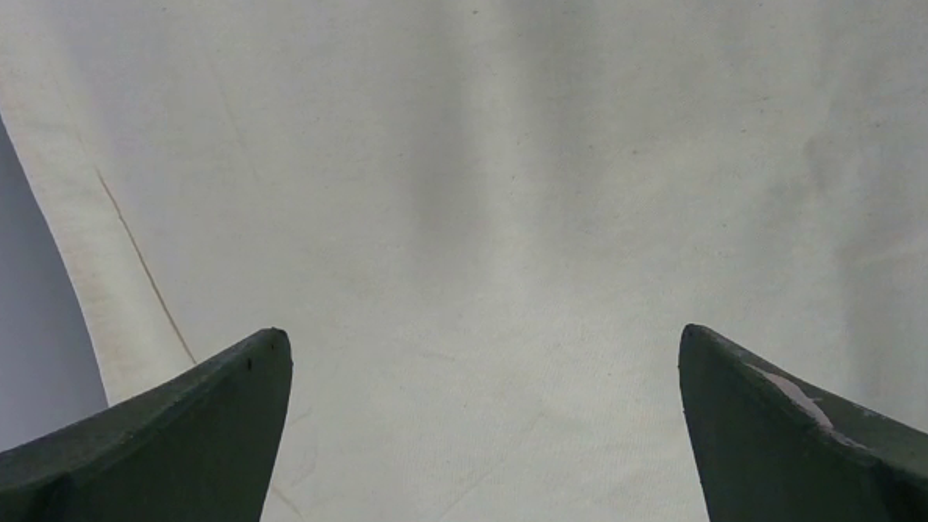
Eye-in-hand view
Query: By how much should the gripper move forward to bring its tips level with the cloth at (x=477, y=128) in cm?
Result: 9 cm
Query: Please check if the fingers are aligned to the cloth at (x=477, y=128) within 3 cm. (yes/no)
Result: Yes
